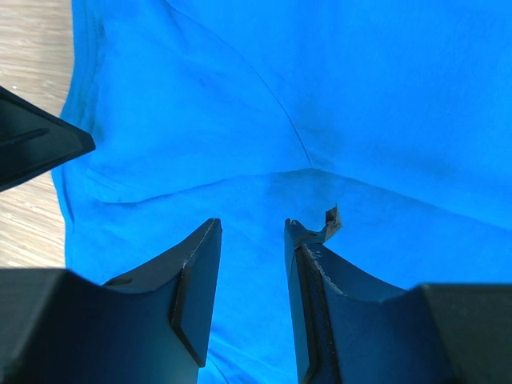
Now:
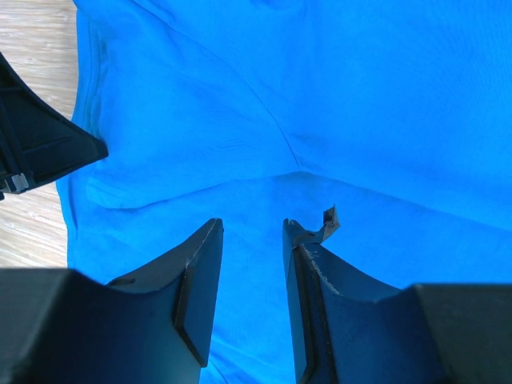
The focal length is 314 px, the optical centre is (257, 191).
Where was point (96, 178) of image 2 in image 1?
[94, 171]
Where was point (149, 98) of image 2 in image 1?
[149, 86]
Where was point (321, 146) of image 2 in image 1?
[333, 142]
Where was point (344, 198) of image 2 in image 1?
[356, 198]
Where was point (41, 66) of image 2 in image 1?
[35, 48]
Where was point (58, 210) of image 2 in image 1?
[56, 202]
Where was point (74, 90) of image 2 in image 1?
[69, 75]
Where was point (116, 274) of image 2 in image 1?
[114, 273]
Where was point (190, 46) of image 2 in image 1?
[193, 30]
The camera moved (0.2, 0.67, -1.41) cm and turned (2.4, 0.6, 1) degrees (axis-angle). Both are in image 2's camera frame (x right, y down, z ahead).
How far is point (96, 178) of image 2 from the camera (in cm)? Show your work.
In image 1: (94, 171)
Lens distortion: small
Corrected for the turn = (94, 171) rotated by (-2.4, -0.6, -1) degrees = (90, 187)
Disparity in y = 187 - 178 = 9 px, too small to triangulate
Estimated depth ≈ 27.2 cm
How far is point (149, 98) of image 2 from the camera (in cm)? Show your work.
In image 1: (149, 86)
Lens distortion: small
Corrected for the turn = (149, 86) rotated by (-2.4, -0.6, -1) degrees = (145, 102)
Disparity in x = 145 - 149 = -4 px, too small to triangulate
Estimated depth ≈ 24.6 cm
